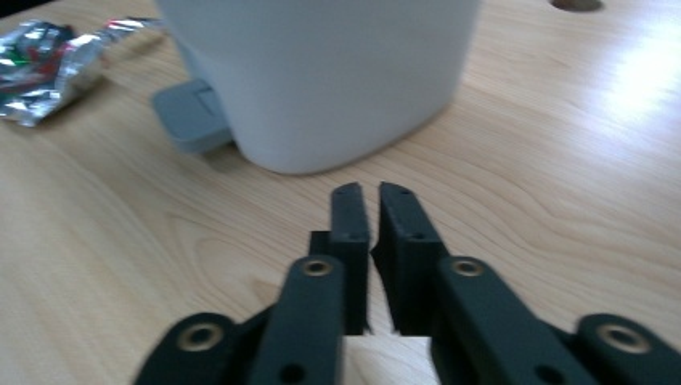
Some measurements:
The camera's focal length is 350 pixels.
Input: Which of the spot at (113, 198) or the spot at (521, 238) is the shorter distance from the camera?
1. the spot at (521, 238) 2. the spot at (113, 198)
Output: 1
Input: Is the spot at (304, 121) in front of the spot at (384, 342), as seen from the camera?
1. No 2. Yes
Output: 1
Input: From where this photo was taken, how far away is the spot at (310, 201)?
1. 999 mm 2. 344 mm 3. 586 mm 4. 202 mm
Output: 4
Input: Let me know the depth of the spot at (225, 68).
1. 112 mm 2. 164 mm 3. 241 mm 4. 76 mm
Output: 2
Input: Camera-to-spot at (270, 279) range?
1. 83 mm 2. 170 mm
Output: 2
